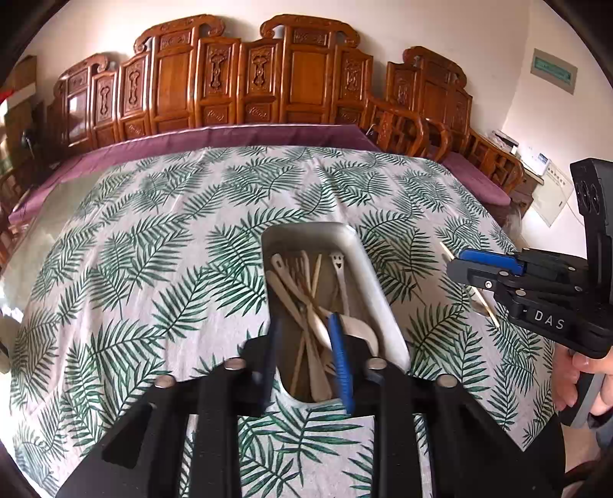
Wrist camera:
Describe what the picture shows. A black gripper is held over a table with a leaf-print cloth, where a gray tray holds several utensils, with carved wooden seating behind it.
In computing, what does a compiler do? Translates source code into machine code
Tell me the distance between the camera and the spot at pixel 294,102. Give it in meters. 1.013 m
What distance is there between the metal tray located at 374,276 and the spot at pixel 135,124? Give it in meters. 1.409 m
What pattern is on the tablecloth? Green fern-like leaves on white
